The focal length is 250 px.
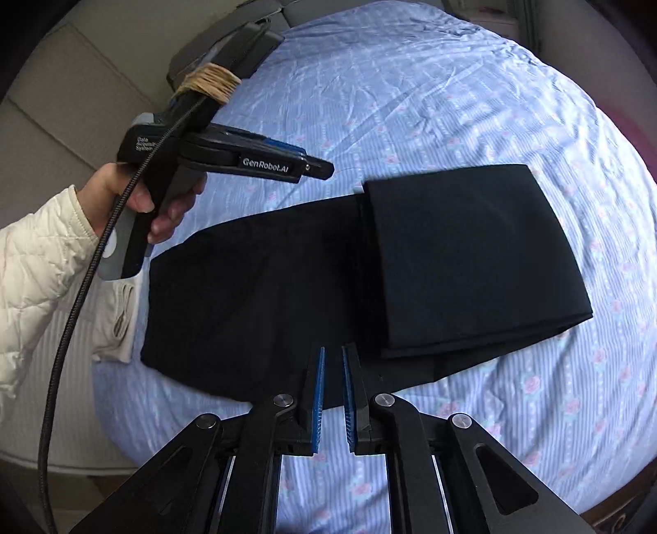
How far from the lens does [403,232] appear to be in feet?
1.023

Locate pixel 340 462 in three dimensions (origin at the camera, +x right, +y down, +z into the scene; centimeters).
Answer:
(1.0, 22.3, 25.6)

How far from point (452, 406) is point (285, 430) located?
0.238 m

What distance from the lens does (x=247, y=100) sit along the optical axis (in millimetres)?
666

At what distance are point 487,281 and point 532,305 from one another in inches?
2.62

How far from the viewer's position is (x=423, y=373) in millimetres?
253

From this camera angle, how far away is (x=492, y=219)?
0.898 ft

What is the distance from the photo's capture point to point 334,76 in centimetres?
52.5

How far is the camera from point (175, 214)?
161mm

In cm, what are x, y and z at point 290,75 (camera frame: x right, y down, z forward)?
(-13.7, -68.3, 62.2)

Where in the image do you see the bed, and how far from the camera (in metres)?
(452, 82), 0.377 metres

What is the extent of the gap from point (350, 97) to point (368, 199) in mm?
323

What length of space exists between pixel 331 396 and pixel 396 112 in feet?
1.609

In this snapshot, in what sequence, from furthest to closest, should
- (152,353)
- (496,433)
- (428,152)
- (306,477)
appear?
(152,353) > (428,152) > (306,477) > (496,433)

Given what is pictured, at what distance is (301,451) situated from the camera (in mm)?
63

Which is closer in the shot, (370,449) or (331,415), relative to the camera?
(370,449)

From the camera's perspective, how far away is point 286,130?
489mm

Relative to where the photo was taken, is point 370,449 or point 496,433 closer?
point 370,449
